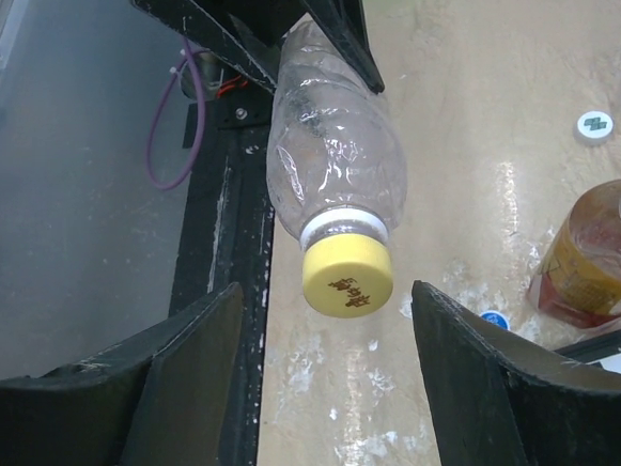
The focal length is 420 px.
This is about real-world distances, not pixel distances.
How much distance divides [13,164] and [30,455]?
715 mm

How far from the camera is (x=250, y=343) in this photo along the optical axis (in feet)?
1.363

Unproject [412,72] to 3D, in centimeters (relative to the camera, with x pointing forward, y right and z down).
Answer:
(46.6, 11.3, -17.9)

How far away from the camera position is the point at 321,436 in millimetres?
367

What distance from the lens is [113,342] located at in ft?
1.523

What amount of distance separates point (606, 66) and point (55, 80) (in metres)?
0.739

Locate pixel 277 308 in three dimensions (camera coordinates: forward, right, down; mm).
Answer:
(422, -33, 76)

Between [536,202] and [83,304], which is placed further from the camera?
[83,304]

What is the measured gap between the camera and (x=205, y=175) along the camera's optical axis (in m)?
0.501

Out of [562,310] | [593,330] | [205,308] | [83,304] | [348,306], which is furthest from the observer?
[83,304]

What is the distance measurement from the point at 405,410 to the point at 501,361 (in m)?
0.308

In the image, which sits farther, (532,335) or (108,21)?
(108,21)

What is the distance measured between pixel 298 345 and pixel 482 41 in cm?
37.7

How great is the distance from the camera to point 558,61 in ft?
1.356

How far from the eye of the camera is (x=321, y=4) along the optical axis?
209mm

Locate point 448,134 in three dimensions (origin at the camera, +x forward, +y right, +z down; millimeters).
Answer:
(426, 141, -101)

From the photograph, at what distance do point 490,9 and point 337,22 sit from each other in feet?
1.129

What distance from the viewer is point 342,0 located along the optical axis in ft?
0.746

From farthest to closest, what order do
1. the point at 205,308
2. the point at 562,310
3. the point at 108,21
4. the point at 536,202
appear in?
the point at 108,21, the point at 536,202, the point at 562,310, the point at 205,308

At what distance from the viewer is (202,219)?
48.1cm

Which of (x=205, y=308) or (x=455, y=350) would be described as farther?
(x=205, y=308)

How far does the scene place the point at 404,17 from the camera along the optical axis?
496mm

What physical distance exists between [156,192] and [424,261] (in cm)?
32.9
